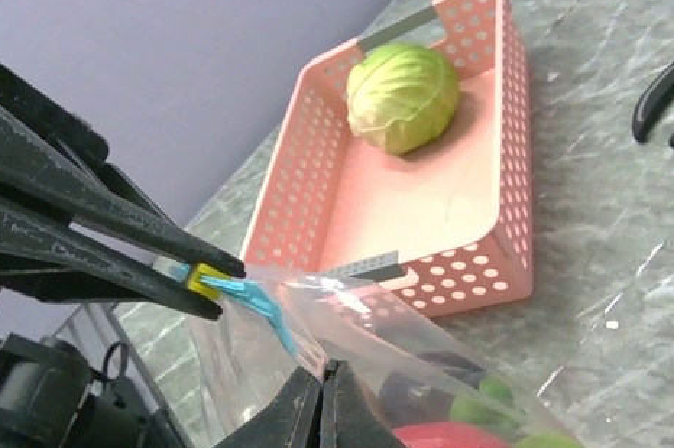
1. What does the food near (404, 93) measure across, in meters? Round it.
0.10
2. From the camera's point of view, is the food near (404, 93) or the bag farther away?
food
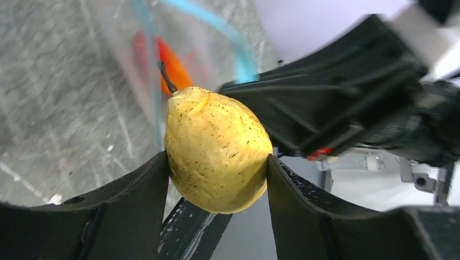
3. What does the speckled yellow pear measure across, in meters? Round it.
0.06
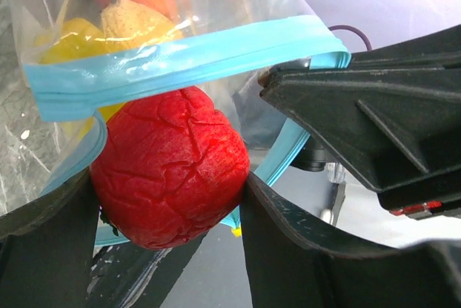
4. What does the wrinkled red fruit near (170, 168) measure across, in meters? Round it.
0.06
